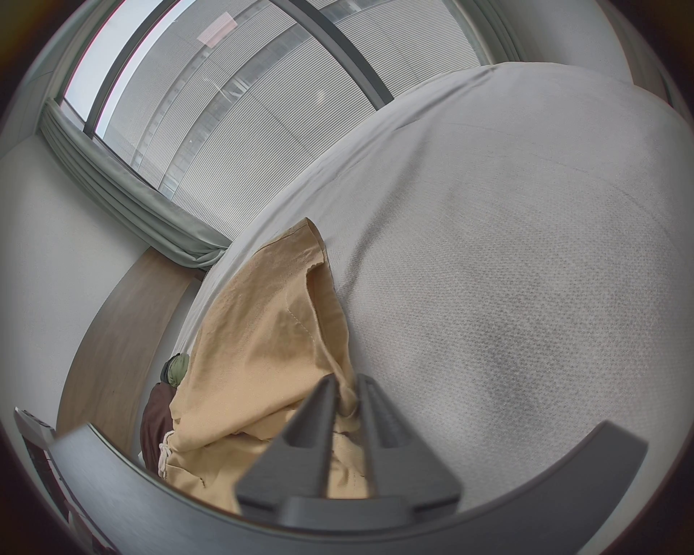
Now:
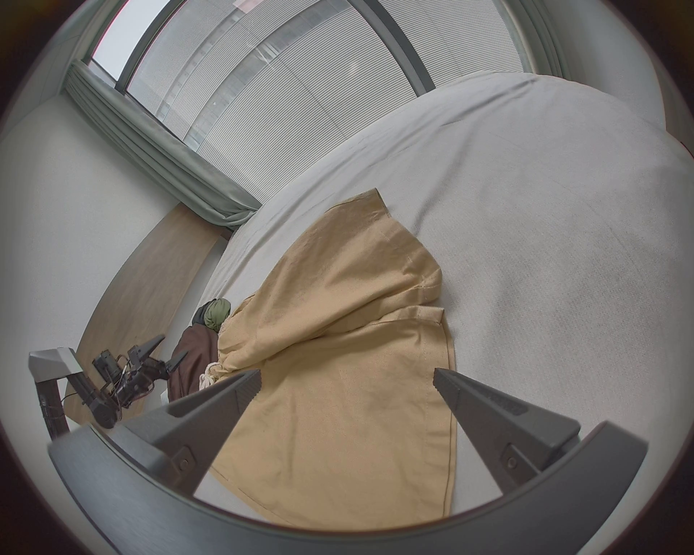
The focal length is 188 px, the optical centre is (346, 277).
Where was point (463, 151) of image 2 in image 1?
[419, 150]
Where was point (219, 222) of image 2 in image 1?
[190, 264]
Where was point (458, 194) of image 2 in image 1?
[415, 208]
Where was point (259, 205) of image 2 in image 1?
[229, 242]
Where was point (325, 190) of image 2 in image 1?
[276, 224]
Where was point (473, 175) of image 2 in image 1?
[434, 177]
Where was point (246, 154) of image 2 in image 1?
[211, 191]
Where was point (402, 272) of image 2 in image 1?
[312, 367]
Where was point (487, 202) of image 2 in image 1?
[459, 214]
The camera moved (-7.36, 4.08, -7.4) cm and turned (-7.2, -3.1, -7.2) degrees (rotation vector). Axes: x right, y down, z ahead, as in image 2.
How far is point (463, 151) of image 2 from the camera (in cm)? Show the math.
In image 1: (419, 150)
Lens distortion: too large to triangulate
Estimated depth ≈ 25.7 cm
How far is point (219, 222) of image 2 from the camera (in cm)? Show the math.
In image 1: (190, 264)
Lens distortion: too large to triangulate
Estimated depth ≈ 113.6 cm
